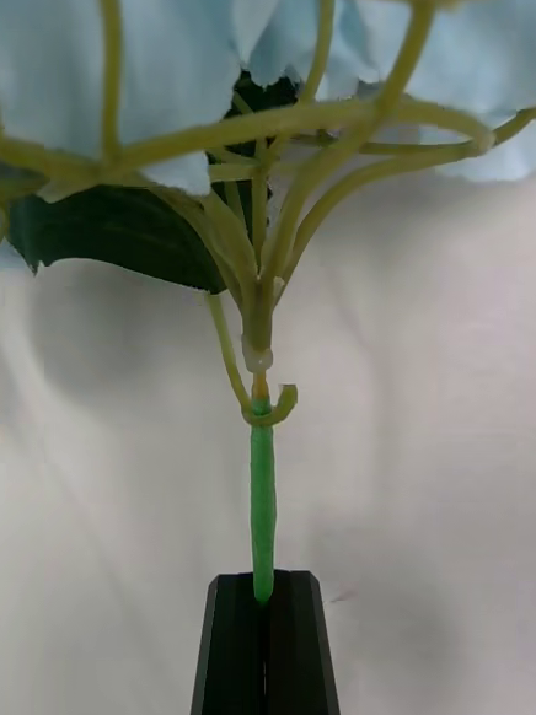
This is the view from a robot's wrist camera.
How much larger is the depth of the spot at x=242, y=558 than that of the spot at x=531, y=413? No need to be exact. Use a full sentence.

How much farther the spot at x=242, y=558 is than the spot at x=531, y=413 from the camera: 2 cm.

How much larger is the depth of the spot at x=64, y=554 than that of the spot at x=467, y=218? No need to be exact. Use a full sentence.

How much farther the spot at x=64, y=554 is than the spot at x=467, y=218 from the camera: 4 cm.

How much larger is the depth of the spot at x=407, y=605 than that of the spot at x=525, y=160? No need to be exact. Use a full sentence.

How much farther the spot at x=407, y=605 is than the spot at x=525, y=160 from the camera: 3 cm.

The spot at x=311, y=204 is less than 5.7 cm from camera, true?

no

